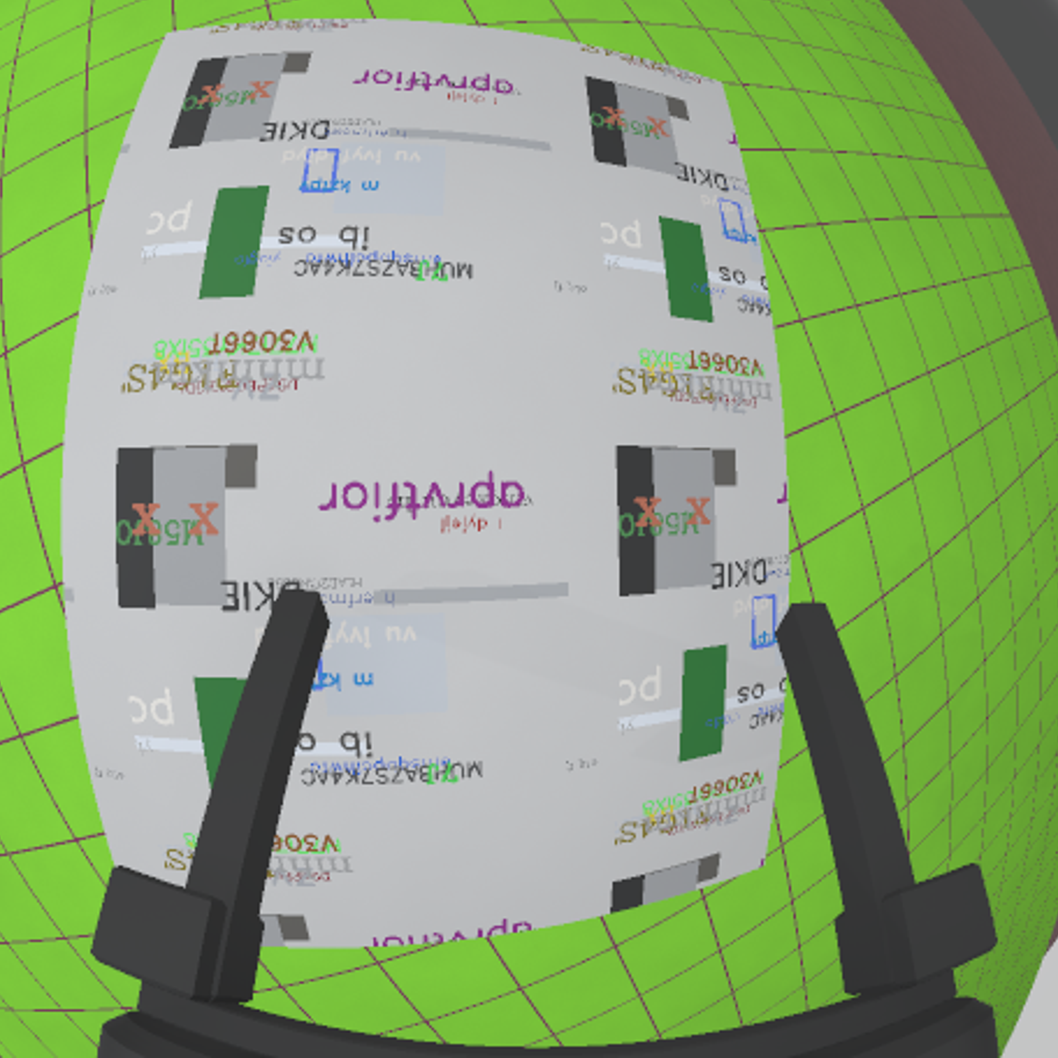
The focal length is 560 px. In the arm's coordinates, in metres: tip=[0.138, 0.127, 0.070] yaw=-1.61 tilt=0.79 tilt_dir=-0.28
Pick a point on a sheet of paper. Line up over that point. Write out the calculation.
Sheet of paper: pixel (439, 453)
Spot straight below the gripper: (532, 601)
Gap right in the image ≈ -0.025 m
Gap up in the image ≈ 0.036 m
Image right, in the arm's axes = (cos(yaw), sin(yaw)) = (cos(-1.61), sin(-1.61)) = (-0.039, -0.999)
Image up, in the arm's axes = (-sin(yaw), cos(yaw)) = (0.999, -0.039)
Move = gap right · image right + gap up · image up = -0.025 · (-0.039, -0.999) + 0.036 · (0.999, -0.039) = (0.037, 0.024) m
Goal = tip + move = (0.138, 0.127) + (0.037, 0.024) = (0.175, 0.151) m
Distance to move = √(0.037² + 0.024²) = 0.044 m
Lined up to begin with (within 0.02 m)? 0.044 ≥ 0.02, so no
